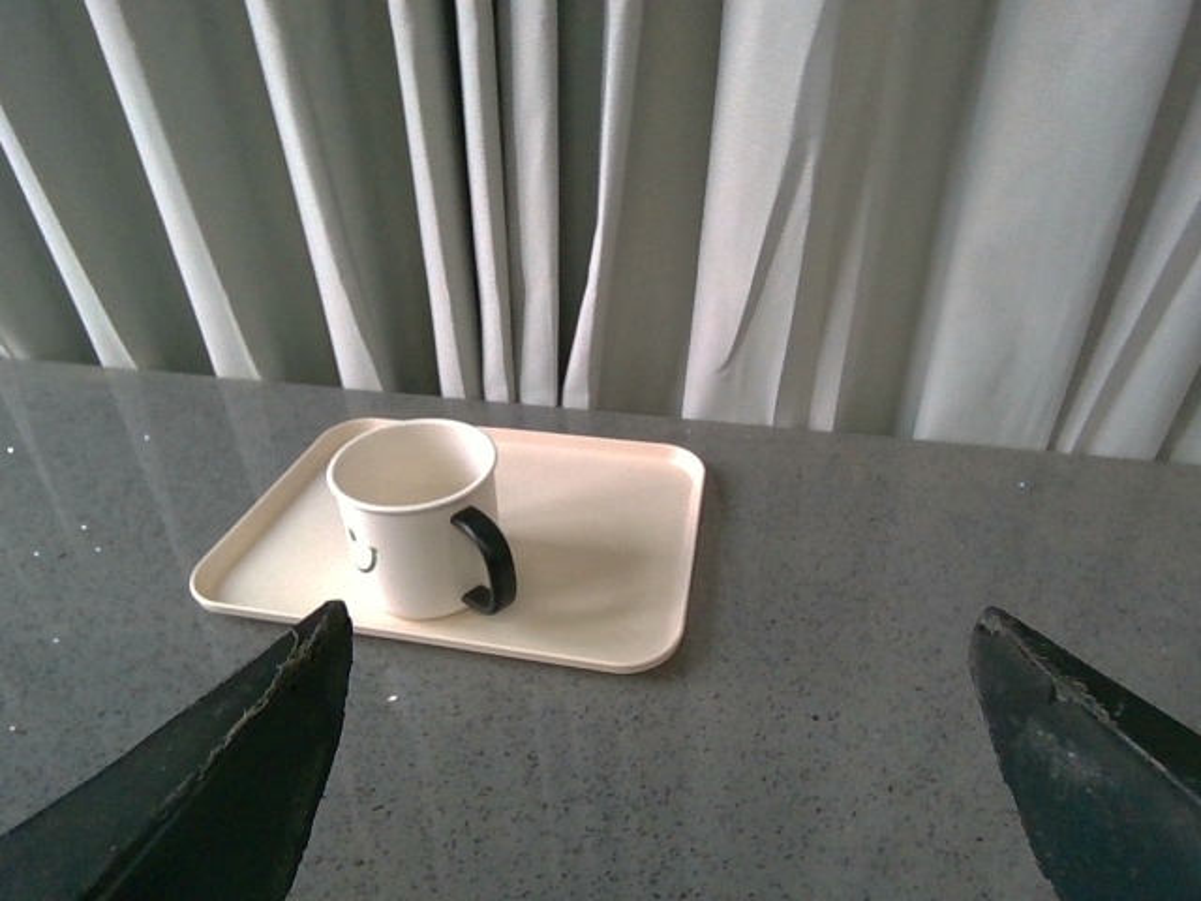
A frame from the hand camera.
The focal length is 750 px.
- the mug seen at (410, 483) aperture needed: 3.2 inches
